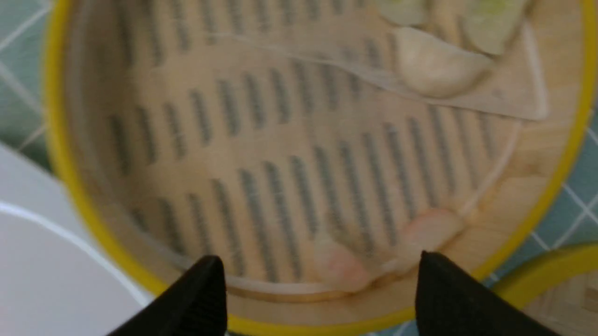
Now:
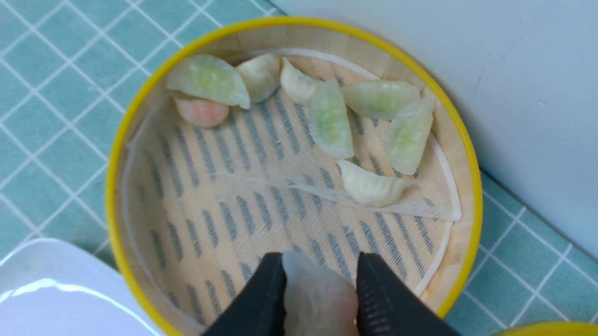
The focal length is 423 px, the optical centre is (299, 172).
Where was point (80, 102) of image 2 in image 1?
out of view
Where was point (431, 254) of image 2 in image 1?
[491, 161]
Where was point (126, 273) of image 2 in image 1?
[71, 181]
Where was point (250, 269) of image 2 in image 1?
[254, 180]
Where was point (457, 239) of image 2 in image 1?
[528, 143]
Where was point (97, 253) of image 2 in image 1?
[23, 148]
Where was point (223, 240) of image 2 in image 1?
[217, 136]
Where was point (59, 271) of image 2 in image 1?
out of view
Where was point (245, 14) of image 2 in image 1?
out of view
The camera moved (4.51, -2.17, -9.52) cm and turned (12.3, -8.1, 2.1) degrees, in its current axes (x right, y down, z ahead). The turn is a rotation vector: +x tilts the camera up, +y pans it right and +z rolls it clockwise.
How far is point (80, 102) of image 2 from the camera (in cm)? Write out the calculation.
In image 1: out of view, so can't triangulate
Depth by eye ≈ 33.6 cm
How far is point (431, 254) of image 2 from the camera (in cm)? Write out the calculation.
In image 1: (491, 161)
Lens distortion: small
Without the rotation = (491, 161) rotated by (-12.3, 8.1, -2.1) degrees = (574, 247)
Disparity in x = 574 - 431 = 143 px
Pixels from centre = 574 - 299 = 275 px
Depth = (focal length * move right - pixels from centre * move ahead) / disparity = (423 * 4.51 - 275 * (-9.52)) / 143 = (1907.73 - (-2618)) / 143 = 4525.73 / 143 = 31.6 cm
